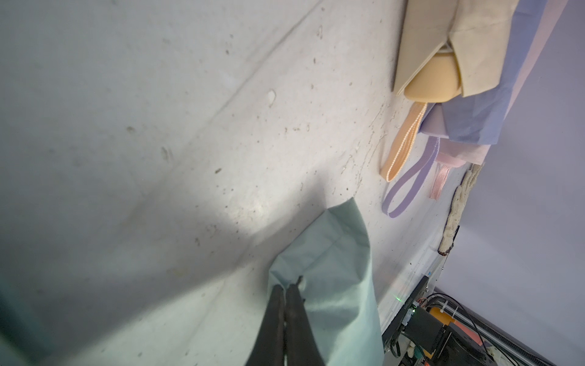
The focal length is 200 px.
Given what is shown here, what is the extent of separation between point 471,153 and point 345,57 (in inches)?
6.89

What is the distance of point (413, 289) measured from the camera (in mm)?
464

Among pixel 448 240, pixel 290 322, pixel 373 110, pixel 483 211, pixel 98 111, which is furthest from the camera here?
pixel 483 211

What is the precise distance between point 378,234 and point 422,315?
1.219 feet

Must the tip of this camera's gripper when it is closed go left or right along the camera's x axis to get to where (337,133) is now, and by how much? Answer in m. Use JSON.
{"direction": "right", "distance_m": 0.026}

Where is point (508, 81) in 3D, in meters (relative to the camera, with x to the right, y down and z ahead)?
(0.149, -0.062, 0.138)

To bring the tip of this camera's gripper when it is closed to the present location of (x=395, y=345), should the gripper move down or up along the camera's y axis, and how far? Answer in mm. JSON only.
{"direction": "down", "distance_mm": 281}

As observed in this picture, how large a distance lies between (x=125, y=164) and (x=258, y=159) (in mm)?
43

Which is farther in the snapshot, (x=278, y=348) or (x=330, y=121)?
(x=330, y=121)

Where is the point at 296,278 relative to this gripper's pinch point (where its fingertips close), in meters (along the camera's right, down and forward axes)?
(0.004, -0.004, 0.010)

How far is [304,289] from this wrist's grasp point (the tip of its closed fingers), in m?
0.011

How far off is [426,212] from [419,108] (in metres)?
0.231

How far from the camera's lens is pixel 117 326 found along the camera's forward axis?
0.230 ft

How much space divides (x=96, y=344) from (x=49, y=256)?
0.115 ft

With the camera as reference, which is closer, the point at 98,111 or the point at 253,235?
the point at 98,111

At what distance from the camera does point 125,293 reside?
68 millimetres

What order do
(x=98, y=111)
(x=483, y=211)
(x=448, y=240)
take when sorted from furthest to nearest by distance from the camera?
(x=483, y=211)
(x=448, y=240)
(x=98, y=111)

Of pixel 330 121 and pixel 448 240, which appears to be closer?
pixel 330 121

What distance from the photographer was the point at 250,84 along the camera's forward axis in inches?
2.82

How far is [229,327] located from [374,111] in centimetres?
14.1

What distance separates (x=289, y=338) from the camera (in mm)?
65

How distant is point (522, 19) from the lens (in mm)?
126

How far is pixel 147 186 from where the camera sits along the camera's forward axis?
62mm

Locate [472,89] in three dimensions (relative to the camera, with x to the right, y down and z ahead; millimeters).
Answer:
(105, -48, 117)

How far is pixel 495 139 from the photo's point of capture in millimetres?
154

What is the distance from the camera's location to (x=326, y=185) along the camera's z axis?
0.120m

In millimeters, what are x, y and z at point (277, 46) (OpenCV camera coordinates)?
(-4, -45, 73)
